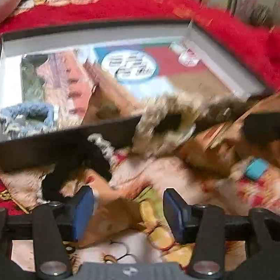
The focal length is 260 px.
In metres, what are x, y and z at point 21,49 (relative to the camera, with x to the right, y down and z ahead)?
(-0.174, -0.131, 0.339)

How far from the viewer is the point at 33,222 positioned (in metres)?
0.084

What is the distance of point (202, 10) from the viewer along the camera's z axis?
0.592 meters

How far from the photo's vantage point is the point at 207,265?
6.2cm

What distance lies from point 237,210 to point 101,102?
0.513 ft

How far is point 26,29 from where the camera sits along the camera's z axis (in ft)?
1.080

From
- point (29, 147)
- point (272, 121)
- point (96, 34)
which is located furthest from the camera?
point (96, 34)

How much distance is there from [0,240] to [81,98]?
0.777ft

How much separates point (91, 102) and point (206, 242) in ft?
0.596

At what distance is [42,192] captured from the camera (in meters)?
0.205

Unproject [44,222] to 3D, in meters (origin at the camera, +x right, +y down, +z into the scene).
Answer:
(-0.033, 0.029, 0.084)

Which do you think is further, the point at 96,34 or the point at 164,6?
the point at 164,6

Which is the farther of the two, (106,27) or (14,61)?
(106,27)

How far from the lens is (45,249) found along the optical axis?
2.67 inches

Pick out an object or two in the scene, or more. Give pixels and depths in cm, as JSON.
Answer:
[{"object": "blue scrunchie", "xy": [25, 116], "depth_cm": 25.6}, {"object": "shallow black box", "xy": [63, 141], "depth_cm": 21.7}]

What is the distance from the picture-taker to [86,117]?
9.27 inches

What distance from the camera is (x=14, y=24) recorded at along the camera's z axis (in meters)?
0.428

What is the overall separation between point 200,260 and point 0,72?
314 mm
